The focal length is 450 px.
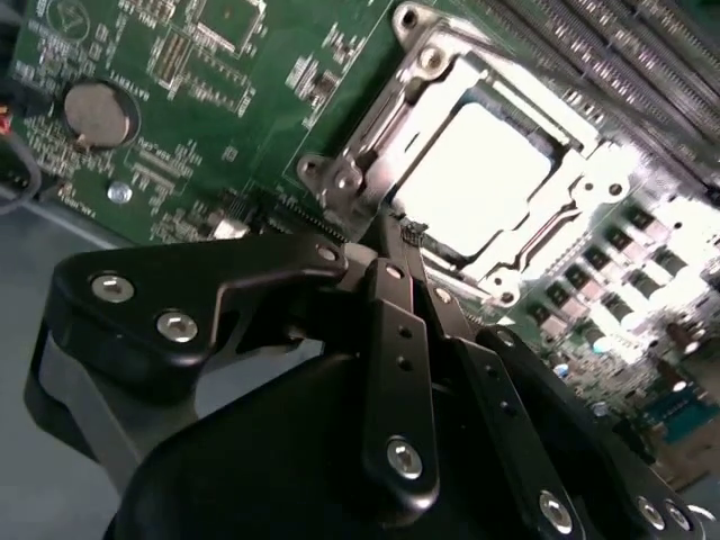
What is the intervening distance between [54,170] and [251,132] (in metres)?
0.073

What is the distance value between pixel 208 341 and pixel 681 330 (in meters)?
0.198

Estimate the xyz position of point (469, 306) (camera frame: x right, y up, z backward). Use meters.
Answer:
(0.046, -0.016, -0.183)

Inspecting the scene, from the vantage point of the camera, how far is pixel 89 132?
0.472 ft

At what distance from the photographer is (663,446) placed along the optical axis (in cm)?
21.0

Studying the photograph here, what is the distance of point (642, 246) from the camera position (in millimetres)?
166

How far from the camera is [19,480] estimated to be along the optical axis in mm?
239

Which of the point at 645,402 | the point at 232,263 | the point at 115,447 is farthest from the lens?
the point at 645,402

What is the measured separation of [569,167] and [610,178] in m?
0.019

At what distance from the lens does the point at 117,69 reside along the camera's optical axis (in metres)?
0.140

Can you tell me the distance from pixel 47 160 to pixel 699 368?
272mm

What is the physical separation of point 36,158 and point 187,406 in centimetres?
13.3

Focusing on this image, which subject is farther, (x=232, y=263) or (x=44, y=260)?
(x=44, y=260)

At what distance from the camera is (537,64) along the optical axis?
0.451ft

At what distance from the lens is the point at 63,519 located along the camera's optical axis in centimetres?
25.1

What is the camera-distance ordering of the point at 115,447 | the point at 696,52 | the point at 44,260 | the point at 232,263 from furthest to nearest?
1. the point at 44,260
2. the point at 696,52
3. the point at 232,263
4. the point at 115,447

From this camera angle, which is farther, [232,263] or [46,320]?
[232,263]

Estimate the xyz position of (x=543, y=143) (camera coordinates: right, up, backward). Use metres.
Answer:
(0.062, 0.042, -0.148)

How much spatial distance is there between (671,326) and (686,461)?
0.214ft

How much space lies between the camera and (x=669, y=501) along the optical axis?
3.24 inches

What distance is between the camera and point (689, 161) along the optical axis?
0.152 meters

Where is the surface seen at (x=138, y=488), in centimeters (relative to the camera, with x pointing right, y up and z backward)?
(-2.6, -2.6, -5.2)
